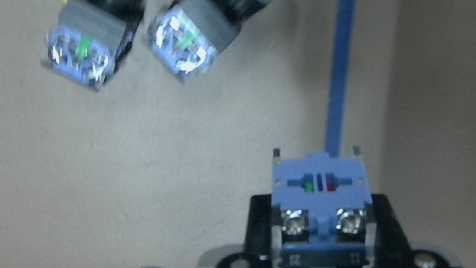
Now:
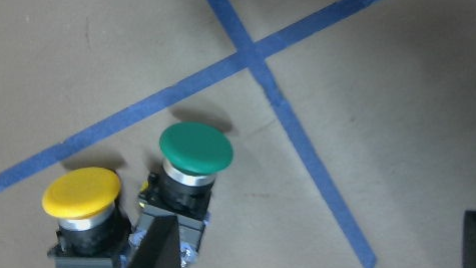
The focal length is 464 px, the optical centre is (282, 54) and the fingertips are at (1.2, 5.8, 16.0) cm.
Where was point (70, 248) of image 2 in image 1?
out of view
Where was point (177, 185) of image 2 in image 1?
out of view
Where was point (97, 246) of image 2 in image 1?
[119, 9]
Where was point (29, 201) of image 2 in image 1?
out of view
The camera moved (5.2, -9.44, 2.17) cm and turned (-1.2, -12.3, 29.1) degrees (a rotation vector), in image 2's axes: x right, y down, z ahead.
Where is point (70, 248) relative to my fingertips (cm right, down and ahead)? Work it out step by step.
Match in image 1: out of view, so can't triangulate
Depth by eye ≈ 23.9 cm
Right of the camera = (x - centre x) * depth / focal length = (70 - 282) * 23.9 / 464 = -10.9 cm
Down from the camera = (y - centre y) * depth / focal length = (248 - 54) * 23.9 / 464 = 10.0 cm
From the fingertips = (right, down, depth) - fingertips = (-10.9, 10.0, 23.9) - (1.2, 5.8, 16.0) = (-12.1, 4.2, 7.9) cm
Between the fingers? no
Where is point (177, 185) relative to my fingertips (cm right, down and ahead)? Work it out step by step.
Match in image 1: out of view, so can't triangulate
Depth by eye ≈ 23.3 cm
Right of the camera = (x - centre x) * depth / focal length = (177 - 282) * 23.3 / 464 = -5.3 cm
Down from the camera = (y - centre y) * depth / focal length = (185 - 54) * 23.3 / 464 = 6.6 cm
From the fingertips = (right, down, depth) - fingertips = (-5.3, 6.6, 23.3) - (1.2, 5.8, 16.0) = (-6.5, 0.8, 7.3) cm
Between the fingers? no
